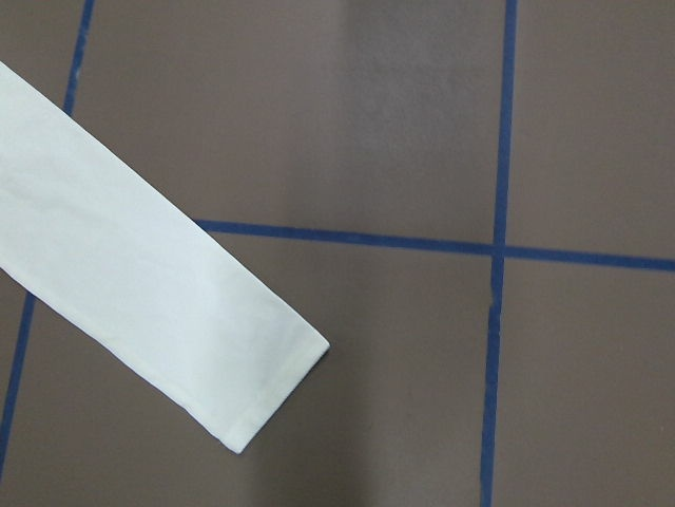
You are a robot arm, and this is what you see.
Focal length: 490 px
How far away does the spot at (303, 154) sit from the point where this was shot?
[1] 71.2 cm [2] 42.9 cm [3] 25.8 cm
2
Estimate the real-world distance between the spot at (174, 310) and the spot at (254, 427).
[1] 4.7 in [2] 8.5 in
1
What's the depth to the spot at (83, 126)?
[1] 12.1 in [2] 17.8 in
2
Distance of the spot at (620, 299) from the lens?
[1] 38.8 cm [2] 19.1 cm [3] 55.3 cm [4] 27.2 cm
1
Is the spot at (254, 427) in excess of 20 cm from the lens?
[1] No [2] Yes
2
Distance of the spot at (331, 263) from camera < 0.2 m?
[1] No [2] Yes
1
